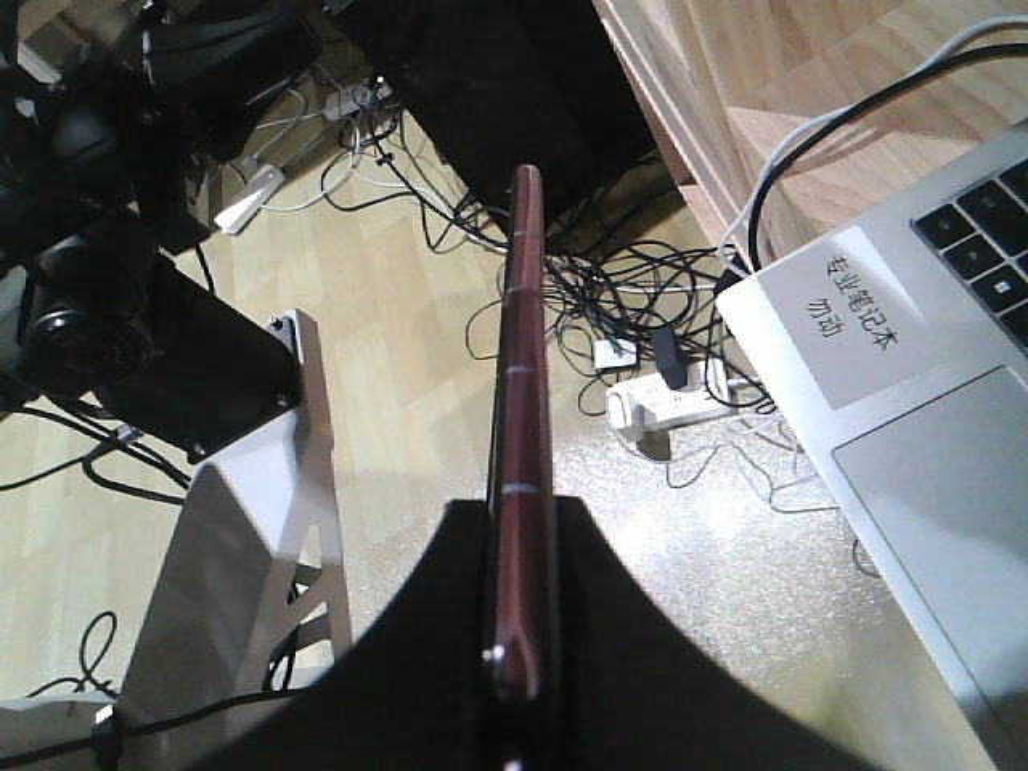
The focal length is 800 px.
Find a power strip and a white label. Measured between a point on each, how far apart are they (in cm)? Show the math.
Power strip: at (644, 408), depth ~ 126.2 cm
White label: at (858, 330), depth ~ 35.4 cm
Gap in the image plane ~ 10.6 cm
Depth gap = 126.2 - 35.4 = 90.8 cm
Distance = sqrt(gap in the image plane**2 + depth gap**2) = sqrt(10.6**2 + 90.8**2) = 91.4 cm
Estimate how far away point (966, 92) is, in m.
0.397
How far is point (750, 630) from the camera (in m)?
1.063
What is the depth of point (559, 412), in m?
1.350
